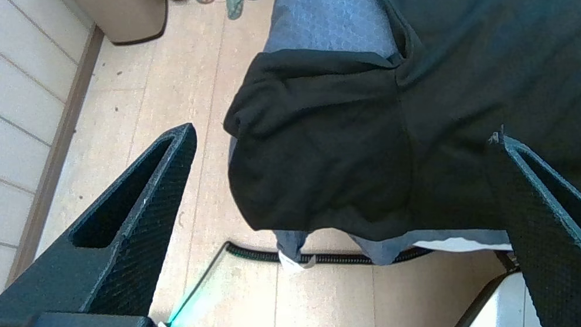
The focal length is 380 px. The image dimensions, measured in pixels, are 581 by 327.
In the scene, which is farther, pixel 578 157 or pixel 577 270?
pixel 578 157

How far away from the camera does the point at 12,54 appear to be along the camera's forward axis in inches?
36.63

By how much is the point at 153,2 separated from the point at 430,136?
1054 mm

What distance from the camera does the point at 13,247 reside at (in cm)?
98.1

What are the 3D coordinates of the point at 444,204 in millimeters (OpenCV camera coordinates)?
(145, 39, 352)

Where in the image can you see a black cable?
(262, 254)

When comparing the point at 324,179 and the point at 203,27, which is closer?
the point at 324,179

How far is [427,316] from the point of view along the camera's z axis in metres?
0.791

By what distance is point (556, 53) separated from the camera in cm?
26.7

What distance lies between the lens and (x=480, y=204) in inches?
13.64

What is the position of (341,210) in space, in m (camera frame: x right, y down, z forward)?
(0.051, 0.046, 0.374)

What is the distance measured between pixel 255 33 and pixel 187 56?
21.2 cm

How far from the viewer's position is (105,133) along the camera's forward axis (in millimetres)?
1082

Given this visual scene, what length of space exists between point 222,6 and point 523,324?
1114 mm

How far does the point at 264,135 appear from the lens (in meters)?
0.327

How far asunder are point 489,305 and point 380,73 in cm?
49.7

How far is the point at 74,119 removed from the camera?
110.9 cm

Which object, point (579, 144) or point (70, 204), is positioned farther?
point (70, 204)
